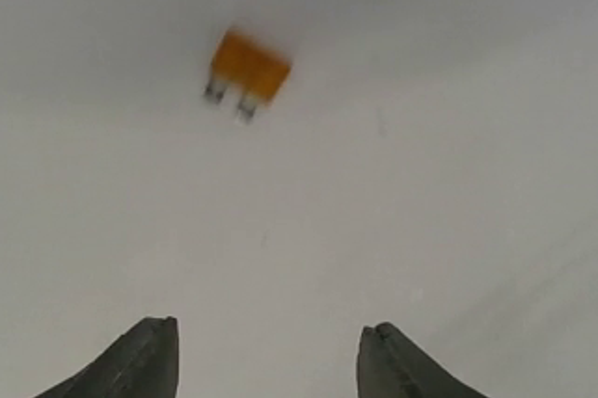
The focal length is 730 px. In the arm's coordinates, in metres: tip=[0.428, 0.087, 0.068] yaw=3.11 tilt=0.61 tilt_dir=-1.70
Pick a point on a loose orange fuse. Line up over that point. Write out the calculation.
Loose orange fuse: pixel (248, 71)
Going straight down, the gripper lands at: (247, 259)
Error right in the picture ~ 0.000 m
Error up in the picture ~ 0.051 m
Picture right, in the arm's axes = (cos(yaw), sin(yaw)) = (cos(3.11), sin(3.11)) = (-1.000, 0.032)
Picture up, in the arm's axes = (-sin(yaw), cos(yaw)) = (-0.032, -1.000)
Move = error right * picture right + error up * picture up = 0.000 * (-1.000, 0.032) + 0.051 * (-0.032, -1.000) = (-0.002, -0.051) m
Goal = tip + move = (0.428, 0.087) + (-0.002, -0.051) = (0.426, 0.036) m
Distance to move = sqrt((-0.002)**2 + (-0.051)**2) = 0.051 m
Lined up before the move (within 0.02 m)? 0.051 >= 0.02, so no
